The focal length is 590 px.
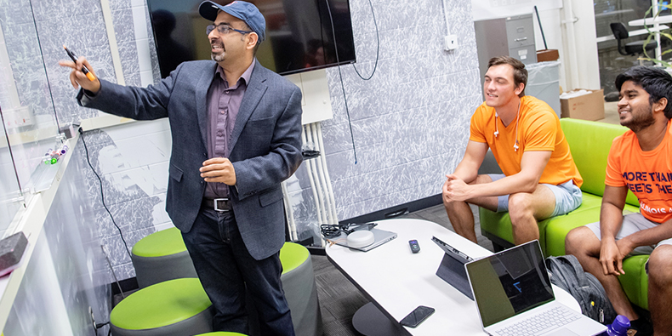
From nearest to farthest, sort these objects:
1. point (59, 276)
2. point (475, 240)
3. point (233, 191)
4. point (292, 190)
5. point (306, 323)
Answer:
1. point (59, 276)
2. point (233, 191)
3. point (306, 323)
4. point (475, 240)
5. point (292, 190)

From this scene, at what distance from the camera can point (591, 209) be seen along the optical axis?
106 inches

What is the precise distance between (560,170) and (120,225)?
2.37 metres

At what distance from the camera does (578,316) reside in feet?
5.77

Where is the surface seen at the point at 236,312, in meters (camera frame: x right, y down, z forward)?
(-0.37, 0.53, 2.14)

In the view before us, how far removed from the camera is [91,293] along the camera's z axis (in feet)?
7.56

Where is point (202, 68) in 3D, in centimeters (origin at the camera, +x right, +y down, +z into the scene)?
(-46, -34, 204)

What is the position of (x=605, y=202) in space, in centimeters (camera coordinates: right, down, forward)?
(108, 14, 236)

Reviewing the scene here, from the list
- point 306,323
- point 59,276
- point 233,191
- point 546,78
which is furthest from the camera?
point 546,78

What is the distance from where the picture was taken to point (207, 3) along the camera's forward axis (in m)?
1.96

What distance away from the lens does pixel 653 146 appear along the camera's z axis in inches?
84.8

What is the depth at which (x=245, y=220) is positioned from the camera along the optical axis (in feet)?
6.39

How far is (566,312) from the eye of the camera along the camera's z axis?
179cm

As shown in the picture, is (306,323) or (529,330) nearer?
(529,330)

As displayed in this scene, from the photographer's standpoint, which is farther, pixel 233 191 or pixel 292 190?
pixel 292 190

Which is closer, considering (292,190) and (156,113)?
(156,113)

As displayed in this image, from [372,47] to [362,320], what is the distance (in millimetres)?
1839

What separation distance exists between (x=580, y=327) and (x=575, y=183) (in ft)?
4.26

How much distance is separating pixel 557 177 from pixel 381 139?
1381mm

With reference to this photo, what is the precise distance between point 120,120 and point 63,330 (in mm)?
1896

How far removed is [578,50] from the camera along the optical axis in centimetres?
605

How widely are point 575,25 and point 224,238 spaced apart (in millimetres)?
5098

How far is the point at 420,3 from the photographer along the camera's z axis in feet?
12.6
